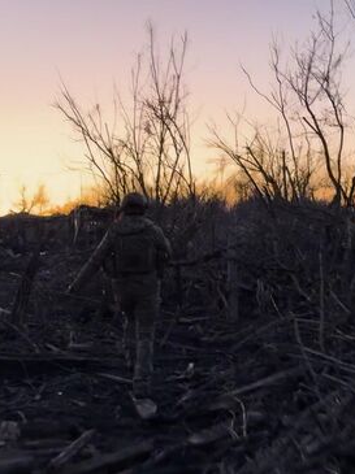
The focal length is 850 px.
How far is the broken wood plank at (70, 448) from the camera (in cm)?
586.5
